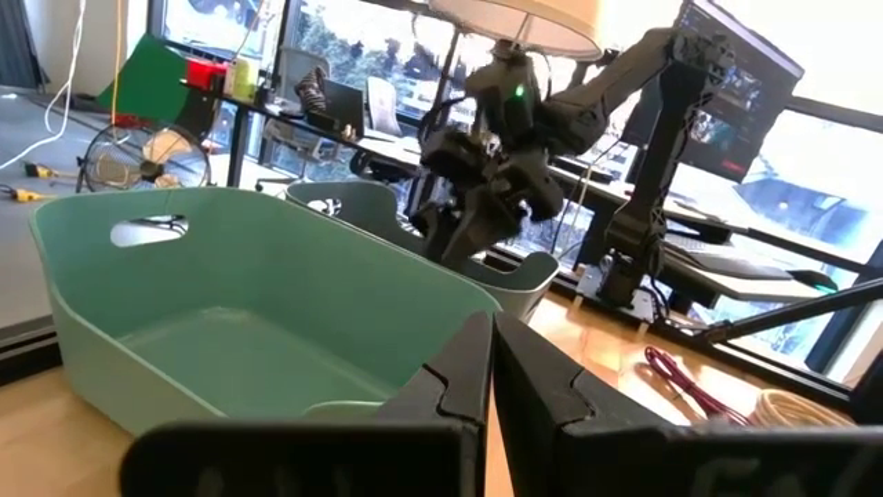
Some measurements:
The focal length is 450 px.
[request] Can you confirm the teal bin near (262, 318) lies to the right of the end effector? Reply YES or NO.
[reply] NO.
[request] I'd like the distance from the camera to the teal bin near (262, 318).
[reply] 0.432 meters.
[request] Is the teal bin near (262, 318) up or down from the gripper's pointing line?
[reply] Down.
